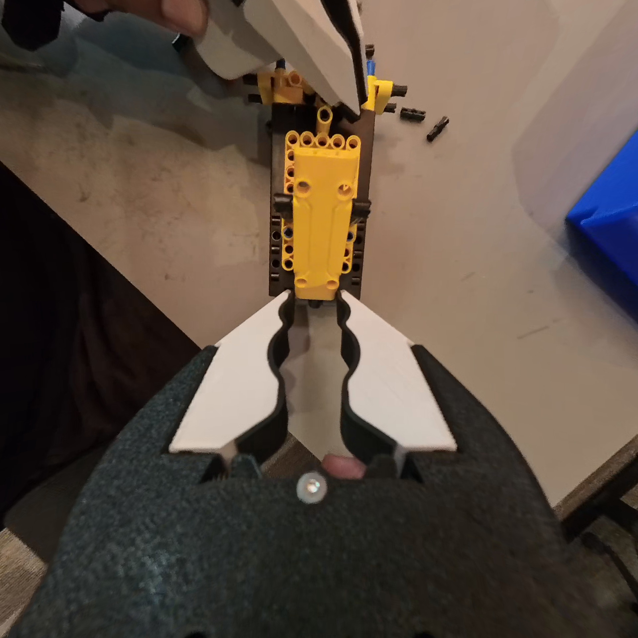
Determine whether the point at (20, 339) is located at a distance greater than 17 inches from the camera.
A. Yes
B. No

B.

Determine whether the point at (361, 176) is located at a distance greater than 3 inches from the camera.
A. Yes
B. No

A.

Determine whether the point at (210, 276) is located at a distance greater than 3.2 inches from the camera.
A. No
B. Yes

B.

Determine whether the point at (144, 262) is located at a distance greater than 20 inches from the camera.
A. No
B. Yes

A.

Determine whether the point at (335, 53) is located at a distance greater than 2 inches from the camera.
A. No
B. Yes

B.

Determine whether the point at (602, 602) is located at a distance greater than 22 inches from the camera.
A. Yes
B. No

A.

